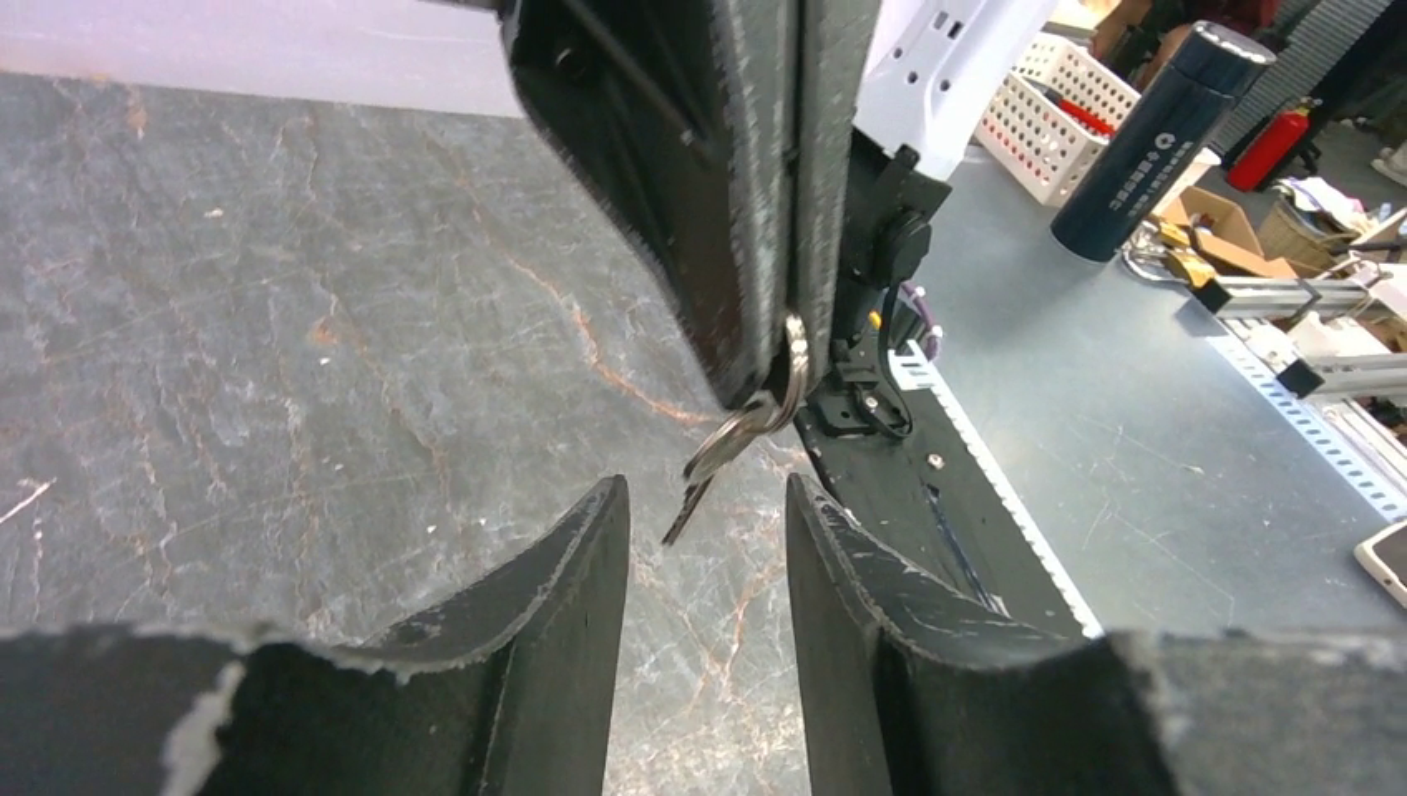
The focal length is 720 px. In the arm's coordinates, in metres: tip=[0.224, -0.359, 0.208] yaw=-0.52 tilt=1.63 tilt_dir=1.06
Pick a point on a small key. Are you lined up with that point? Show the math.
Small key: pixel (745, 423)
Where the gripper would land if lowered vertically: (705, 489)
Error right in the picture ≈ -0.002 m
Error up in the picture ≈ -0.015 m (as if seen from straight overhead; perspective puts the point's pixel above the landing spot)
Picture right, in the arm's axes = (cos(yaw), sin(yaw)) = (cos(-0.52), sin(-0.52)) = (0.868, -0.497)
Picture up, in the arm's axes = (-sin(yaw), cos(yaw)) = (0.497, 0.868)
Move = error right × picture right + error up × picture up = -0.002 × (0.868, -0.497) + (-0.015) × (0.497, 0.868) = (-0.009, -0.012) m
Target = tip + move = (0.224, -0.359) + (-0.009, -0.012) = (0.215, -0.371) m
Distance to move = √((-0.009)² + (-0.012)²) = 0.015 m
Lined up (within 0.02 m)? 0.015 < 0.02, so yes
